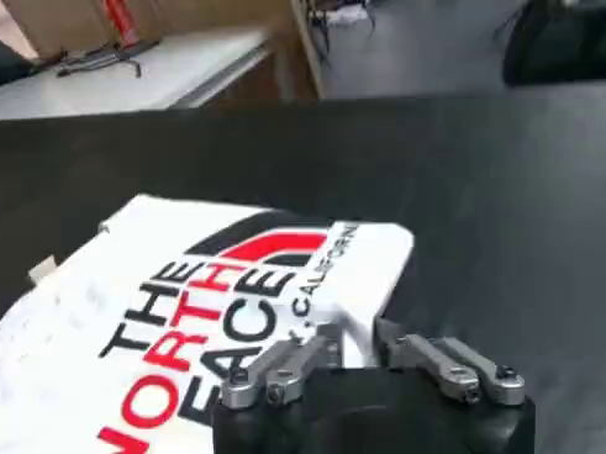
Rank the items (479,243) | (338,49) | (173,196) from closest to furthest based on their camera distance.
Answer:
(479,243) < (173,196) < (338,49)

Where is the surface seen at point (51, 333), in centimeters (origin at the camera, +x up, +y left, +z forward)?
(-7.7, 18.0, 30.3)

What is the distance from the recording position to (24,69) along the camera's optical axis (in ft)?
4.969

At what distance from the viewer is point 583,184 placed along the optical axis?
29.5 cm

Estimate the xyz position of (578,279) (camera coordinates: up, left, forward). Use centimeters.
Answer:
(-3.2, -17.1, 23.3)

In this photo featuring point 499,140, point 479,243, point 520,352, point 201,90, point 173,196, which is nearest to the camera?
point 520,352

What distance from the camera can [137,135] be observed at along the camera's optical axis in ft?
2.206

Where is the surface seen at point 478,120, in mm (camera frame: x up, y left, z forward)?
(115, -189, 418)

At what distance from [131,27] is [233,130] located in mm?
1153

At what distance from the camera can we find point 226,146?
0.544 metres

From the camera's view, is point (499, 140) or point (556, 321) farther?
point (499, 140)

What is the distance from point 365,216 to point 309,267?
9.3 cm

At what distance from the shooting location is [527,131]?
0.375 metres

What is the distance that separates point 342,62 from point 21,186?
10.194 feet

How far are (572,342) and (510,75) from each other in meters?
1.472

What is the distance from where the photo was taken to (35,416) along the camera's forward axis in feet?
0.834

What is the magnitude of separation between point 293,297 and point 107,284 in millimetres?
161

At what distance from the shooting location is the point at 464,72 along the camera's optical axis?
262.1 cm

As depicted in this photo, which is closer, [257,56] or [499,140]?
[499,140]

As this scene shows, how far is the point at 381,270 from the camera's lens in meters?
0.259

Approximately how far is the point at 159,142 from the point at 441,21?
372.3 centimetres

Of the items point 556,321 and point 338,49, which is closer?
point 556,321

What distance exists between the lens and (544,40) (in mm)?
1233
